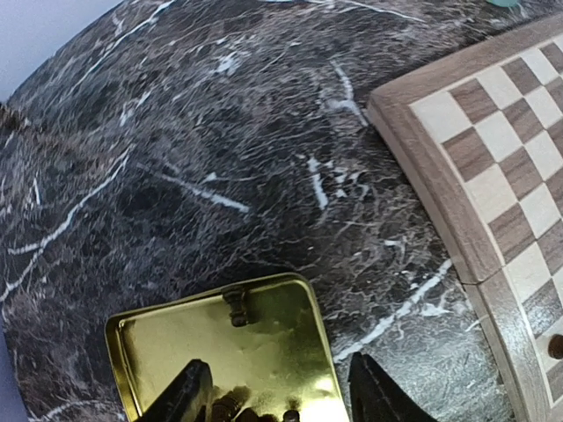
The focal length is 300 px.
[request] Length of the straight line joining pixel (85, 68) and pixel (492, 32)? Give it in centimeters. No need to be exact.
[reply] 47 cm
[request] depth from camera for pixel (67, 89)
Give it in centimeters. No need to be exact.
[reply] That's 31 cm.
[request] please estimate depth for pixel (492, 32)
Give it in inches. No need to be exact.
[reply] 8 in or so.
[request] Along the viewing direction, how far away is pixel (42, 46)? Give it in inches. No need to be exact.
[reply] I'd say 14 in.
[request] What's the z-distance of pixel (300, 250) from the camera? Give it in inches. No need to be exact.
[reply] That's 8 in.
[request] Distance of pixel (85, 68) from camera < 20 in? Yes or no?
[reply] yes
